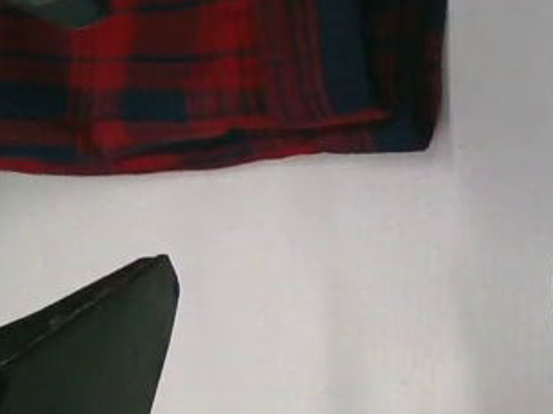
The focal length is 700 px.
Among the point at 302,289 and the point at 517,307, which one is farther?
the point at 302,289

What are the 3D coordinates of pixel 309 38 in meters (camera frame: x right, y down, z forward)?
(0.011, -0.055, 0.228)

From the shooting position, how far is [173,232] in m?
0.320

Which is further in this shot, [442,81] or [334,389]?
[334,389]

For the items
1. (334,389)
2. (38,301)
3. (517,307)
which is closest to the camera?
(517,307)

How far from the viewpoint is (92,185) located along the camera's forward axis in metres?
0.349

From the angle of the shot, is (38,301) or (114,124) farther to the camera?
(38,301)

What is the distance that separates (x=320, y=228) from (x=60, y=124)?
117mm

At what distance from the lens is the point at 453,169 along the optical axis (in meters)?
0.233

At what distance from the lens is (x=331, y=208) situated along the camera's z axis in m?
0.267

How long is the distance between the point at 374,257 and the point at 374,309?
2.1 centimetres

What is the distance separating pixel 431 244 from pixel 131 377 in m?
0.140

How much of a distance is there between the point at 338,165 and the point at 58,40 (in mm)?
127

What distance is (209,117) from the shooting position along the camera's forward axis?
0.869ft

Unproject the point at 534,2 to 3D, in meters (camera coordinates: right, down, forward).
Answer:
(0.081, -0.065, 0.206)

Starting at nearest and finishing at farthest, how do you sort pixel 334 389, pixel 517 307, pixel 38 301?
pixel 517 307 → pixel 334 389 → pixel 38 301

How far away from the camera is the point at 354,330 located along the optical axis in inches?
10.68

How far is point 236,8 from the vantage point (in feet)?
0.820

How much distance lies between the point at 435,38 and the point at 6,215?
271 mm

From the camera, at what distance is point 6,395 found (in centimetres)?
9.1

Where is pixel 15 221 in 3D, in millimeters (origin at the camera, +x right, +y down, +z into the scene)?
(-137, 7, 396)

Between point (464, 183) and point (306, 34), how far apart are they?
0.073 m

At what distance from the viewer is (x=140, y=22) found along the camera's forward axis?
0.272 m
